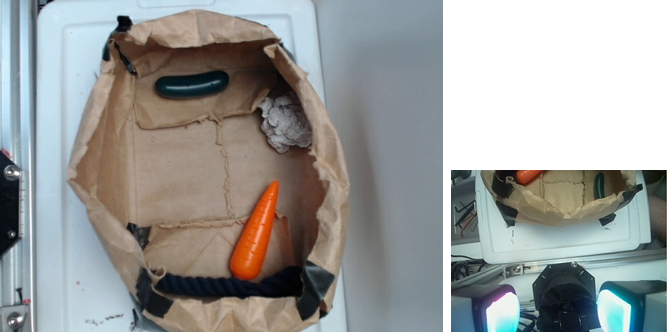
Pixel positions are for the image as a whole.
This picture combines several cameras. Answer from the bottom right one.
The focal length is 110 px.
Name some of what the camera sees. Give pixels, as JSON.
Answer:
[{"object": "metal rail", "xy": [539, 264]}]

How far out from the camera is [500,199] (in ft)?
0.501

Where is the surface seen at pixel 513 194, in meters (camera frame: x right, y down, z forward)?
(-0.055, -0.079, 0.147)

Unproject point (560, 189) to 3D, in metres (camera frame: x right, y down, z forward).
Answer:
(0.016, -0.149, 0.258)

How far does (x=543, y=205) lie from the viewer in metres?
0.147

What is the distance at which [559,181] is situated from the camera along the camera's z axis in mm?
257

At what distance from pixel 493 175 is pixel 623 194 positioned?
18.1 cm

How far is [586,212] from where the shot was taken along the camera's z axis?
15.8 centimetres

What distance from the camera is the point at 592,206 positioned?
0.154 metres

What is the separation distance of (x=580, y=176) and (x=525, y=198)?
18.7 centimetres

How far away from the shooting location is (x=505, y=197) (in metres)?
0.151

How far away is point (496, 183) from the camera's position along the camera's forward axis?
0.139 meters

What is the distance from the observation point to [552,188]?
25.8cm
